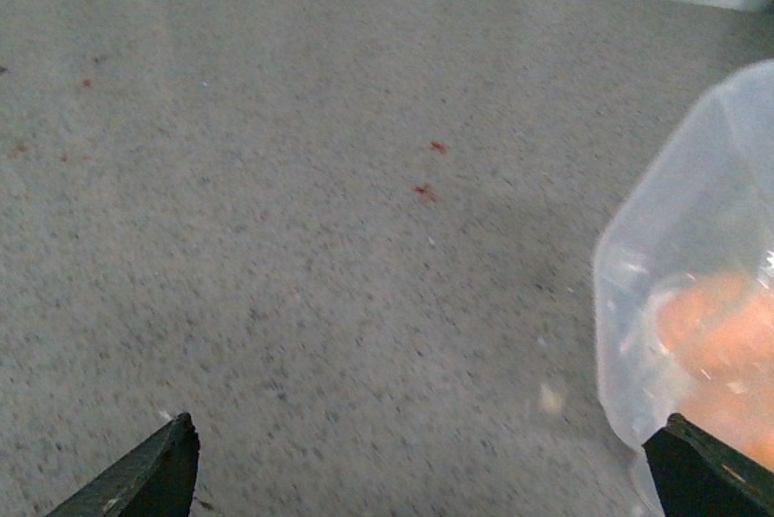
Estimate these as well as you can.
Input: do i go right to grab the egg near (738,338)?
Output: Yes
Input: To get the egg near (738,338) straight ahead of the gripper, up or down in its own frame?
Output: Down
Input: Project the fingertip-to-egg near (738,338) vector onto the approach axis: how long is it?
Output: Around 8.7 centimeters
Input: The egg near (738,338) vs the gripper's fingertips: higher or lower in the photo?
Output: Higher
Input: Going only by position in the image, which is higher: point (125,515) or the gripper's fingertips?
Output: The gripper's fingertips
